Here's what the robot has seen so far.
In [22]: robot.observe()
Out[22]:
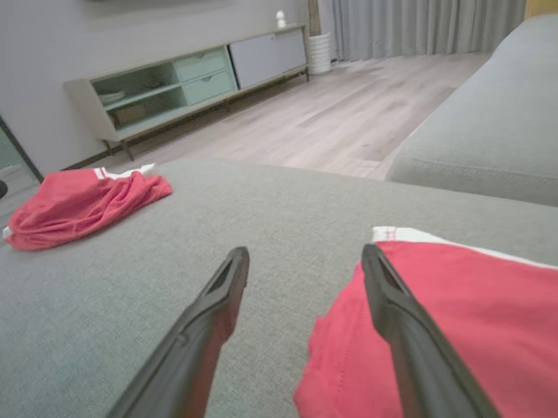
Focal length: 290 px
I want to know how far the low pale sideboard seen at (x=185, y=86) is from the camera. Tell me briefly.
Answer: It's 2.07 m away.
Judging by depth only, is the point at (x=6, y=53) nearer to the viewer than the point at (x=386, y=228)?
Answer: no
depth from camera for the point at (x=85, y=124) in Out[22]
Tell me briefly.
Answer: Around 2.03 m.
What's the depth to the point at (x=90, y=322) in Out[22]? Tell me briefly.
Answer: Roughly 0.25 m from the viewpoint.
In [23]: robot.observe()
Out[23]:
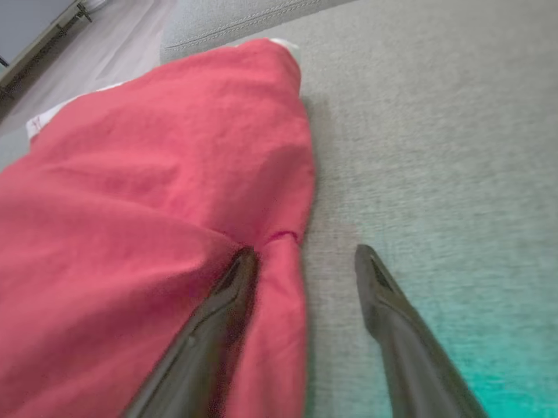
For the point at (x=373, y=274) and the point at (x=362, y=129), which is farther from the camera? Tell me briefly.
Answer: The point at (x=362, y=129), by depth.
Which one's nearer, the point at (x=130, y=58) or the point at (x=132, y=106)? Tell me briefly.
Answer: It's the point at (x=132, y=106).
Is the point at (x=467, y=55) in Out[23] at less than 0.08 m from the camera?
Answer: no
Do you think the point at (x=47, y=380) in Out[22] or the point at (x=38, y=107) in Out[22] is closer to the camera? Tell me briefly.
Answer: Going with the point at (x=47, y=380) in Out[22].
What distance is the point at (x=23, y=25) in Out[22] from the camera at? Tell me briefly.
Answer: Roughly 1.69 m.
